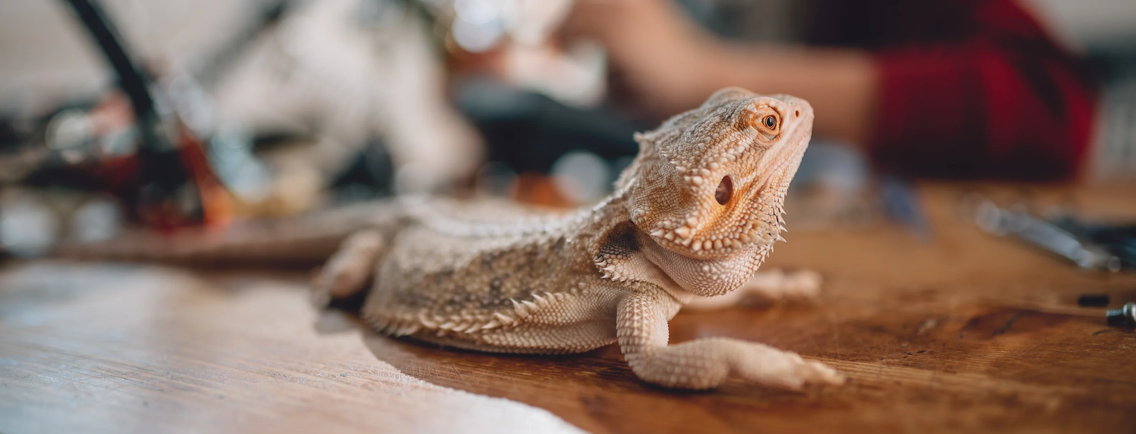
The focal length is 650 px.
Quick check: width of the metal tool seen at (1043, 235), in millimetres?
15
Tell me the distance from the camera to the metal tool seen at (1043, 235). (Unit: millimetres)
391
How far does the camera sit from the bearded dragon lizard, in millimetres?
239
